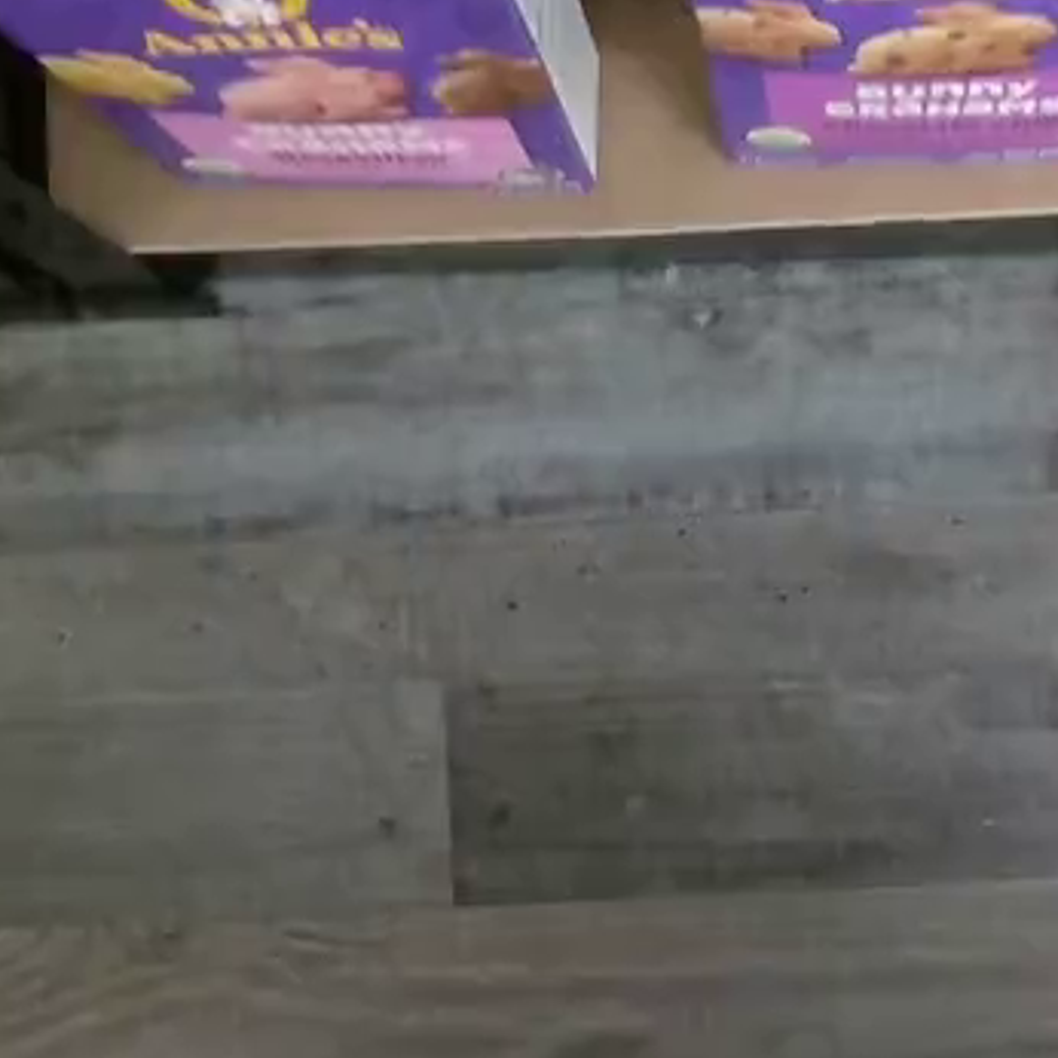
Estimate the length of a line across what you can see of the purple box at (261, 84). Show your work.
True size ≈ 15.9 cm
Endpoints: (65, 84), (597, 84)
Size in pixels = 597 − 65 = 532 px
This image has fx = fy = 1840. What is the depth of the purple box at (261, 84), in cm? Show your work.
Distance from the camera = focal length × true size / size in pixels = 1840 × 15.9 / 532 = 55.0 cm
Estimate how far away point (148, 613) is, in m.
0.699
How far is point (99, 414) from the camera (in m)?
0.703
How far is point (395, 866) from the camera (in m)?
0.690
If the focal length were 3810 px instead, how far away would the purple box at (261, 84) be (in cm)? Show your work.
Distance from the camera = focal length × true size / size in pixels = 3810 × 15.9 / 532 = 113.9 cm
